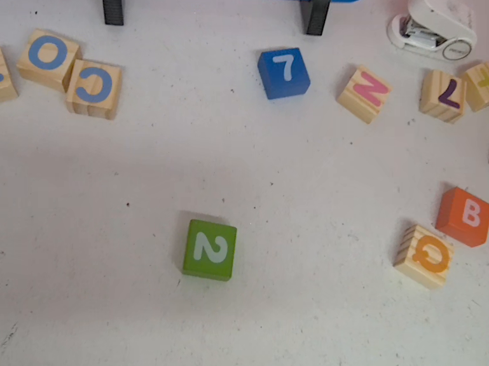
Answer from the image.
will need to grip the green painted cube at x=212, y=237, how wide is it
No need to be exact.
Roughly 3 centimetres.
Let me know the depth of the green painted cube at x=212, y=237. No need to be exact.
Roughly 26 centimetres.
